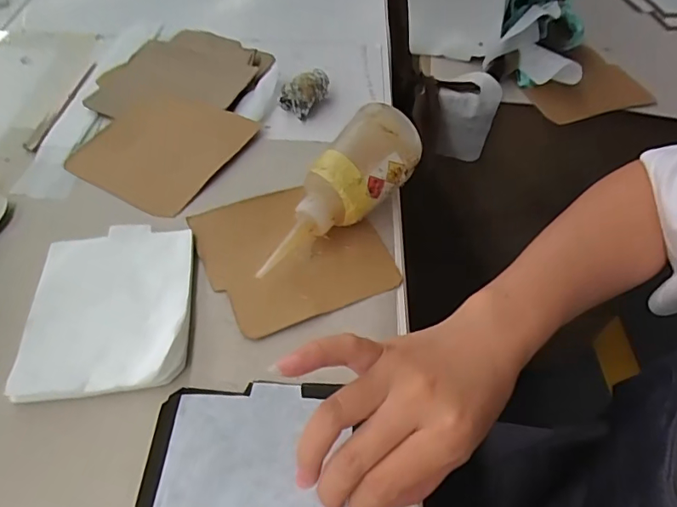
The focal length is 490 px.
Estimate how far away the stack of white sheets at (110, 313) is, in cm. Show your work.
Opposite edges: (28, 314), (190, 313)
True size ~ 11.4 cm
Size in the image = sqrt((190 - 28)**2 + (314 - 313)**2) = 162 px
Distance from the camera = focal length * true size / size in the image = 490 * 11.4 / 162 = 34.5 cm
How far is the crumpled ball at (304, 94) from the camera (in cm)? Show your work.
Opposite edges: (322, 70), (286, 111)
True size ~ 5.5 cm
Size in the image = sqrt((322 - 286)**2 + (111 - 70)**2) = 55 px
Distance from the camera = focal length * true size / size in the image = 490 * 5.5 / 55 = 49.0 cm
